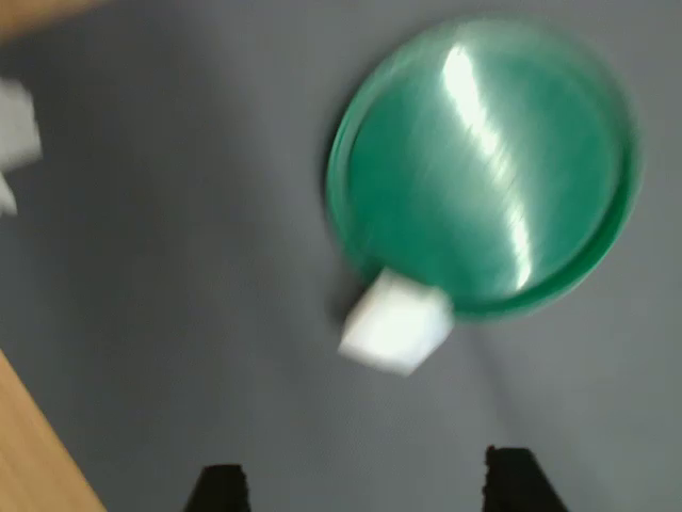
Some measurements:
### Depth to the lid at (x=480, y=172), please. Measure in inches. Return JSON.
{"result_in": 7.2}

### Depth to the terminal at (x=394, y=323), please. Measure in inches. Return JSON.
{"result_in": 7.3}

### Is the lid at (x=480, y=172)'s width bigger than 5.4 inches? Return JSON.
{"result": false}

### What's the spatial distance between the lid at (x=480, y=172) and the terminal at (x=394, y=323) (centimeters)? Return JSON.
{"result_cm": 4.9}

